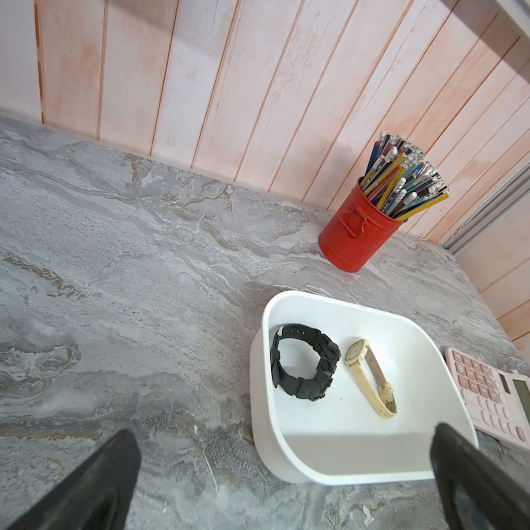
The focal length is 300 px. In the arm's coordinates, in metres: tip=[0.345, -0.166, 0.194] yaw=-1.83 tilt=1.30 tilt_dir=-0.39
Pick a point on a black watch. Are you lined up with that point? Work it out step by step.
Black watch: at (304, 363)
Going straight down, the gripper lands at: (170, 524)
Error right in the image ≈ 0.109 m
Error up in the image ≈ 0.140 m
Image right, in the arm's axes = (cos(yaw), sin(yaw)) = (cos(-1.83), sin(-1.83)) = (-0.256, -0.967)
Image up, in the arm's axes = (-sin(yaw), cos(yaw)) = (0.967, -0.256)
Move = error right × image right + error up × image up = 0.109 × (-0.256, -0.967) + 0.140 × (0.967, -0.256) = (0.107, -0.141) m
Target = tip + move = (0.345, -0.166) + (0.107, -0.141) = (0.452, -0.307) m
Distance to move = √(0.107² + (-0.141)²) = 0.177 m
Lined up (within 0.02 m)? 0.177 ≥ 0.02, so no
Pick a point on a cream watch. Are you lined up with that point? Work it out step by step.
Cream watch: at (370, 378)
Going straight down, the gripper lands at: (170, 524)
Error right in the image ≈ 0.200 m
Error up in the image ≈ 0.142 m
Image right, in the arm's axes = (cos(yaw), sin(yaw)) = (cos(-1.83), sin(-1.83)) = (-0.256, -0.967)
Image up, in the arm's axes = (-sin(yaw), cos(yaw)) = (0.967, -0.256)
Move = error right × image right + error up × image up = 0.200 × (-0.256, -0.967) + 0.142 × (0.967, -0.256) = (0.086, -0.230) m
Target = tip + move = (0.345, -0.166) + (0.086, -0.230) = (0.431, -0.396) m
Distance to move = √(0.086² + (-0.230)²) = 0.246 m
Lined up (within 0.02 m)? 0.246 ≥ 0.02, so no
